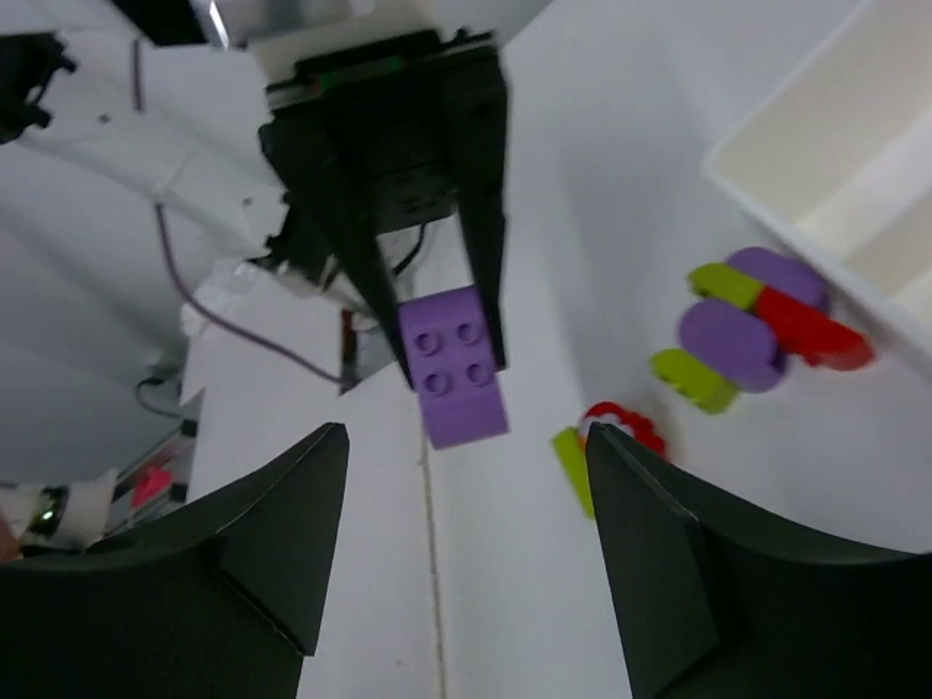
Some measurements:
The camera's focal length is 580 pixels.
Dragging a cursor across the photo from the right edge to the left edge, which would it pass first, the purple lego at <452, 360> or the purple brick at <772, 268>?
the purple brick
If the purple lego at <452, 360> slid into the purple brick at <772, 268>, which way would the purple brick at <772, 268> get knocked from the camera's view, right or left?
right
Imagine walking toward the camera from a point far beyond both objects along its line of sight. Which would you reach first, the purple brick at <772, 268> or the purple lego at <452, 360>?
the purple brick
